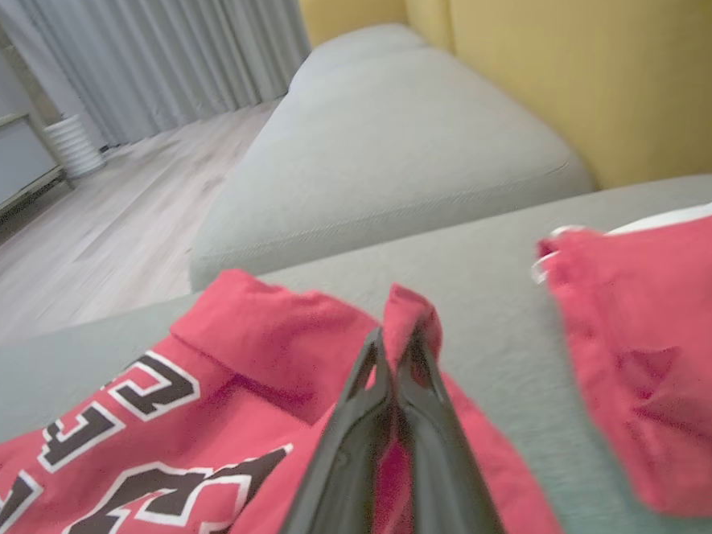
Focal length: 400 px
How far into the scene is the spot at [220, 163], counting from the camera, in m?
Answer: 2.232m
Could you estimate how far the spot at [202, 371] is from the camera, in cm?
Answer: 16.2cm
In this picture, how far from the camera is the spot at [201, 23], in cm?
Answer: 314.0cm
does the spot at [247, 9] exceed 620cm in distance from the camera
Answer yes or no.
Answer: No
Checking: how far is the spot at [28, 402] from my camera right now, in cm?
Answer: 30.3cm
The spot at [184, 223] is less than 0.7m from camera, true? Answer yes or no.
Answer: No
